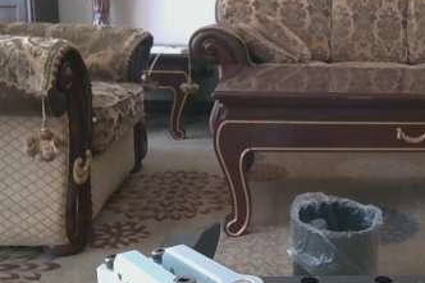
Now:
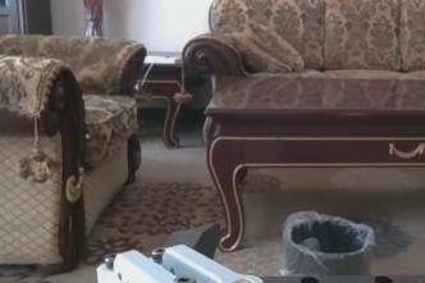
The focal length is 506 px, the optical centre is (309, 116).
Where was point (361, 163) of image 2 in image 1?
[369, 147]
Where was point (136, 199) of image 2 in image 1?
[143, 186]
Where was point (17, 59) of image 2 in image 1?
[25, 39]
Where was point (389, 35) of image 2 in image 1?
[396, 27]
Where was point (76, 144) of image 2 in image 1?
[83, 125]
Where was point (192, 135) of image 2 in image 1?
[198, 126]
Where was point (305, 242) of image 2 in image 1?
[312, 222]
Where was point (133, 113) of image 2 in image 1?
[140, 99]
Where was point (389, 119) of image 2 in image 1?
[397, 103]
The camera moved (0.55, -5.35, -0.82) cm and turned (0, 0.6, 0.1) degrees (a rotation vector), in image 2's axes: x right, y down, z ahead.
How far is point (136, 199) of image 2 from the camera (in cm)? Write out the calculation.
Same point in image 1: (143, 186)
Lens distortion: small
Corrected for the turn = (143, 186) rotated by (0, -0.6, -0.1) degrees = (137, 187)
Shift in y = 187 - 199 = -12 px
Pixels from centre = 187 - 116 = 71 px
Depth = (focal length * move down - pixels from centre * move ahead) / shift = (506 * (-5.35) - 71 * (-0.82)) / (-12) = (-2707.1 - (-58.22)) / (-12) = -2648.88 / (-12) = 220.7 cm
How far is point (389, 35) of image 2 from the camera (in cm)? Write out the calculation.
Same point in image 1: (396, 27)
Lens distortion: small
Corrected for the turn = (396, 27) rotated by (0, -0.6, -0.1) degrees = (390, 27)
Shift in y = 27 - 35 = -8 px, too small to triangulate
Depth by eye ~ 351.9 cm
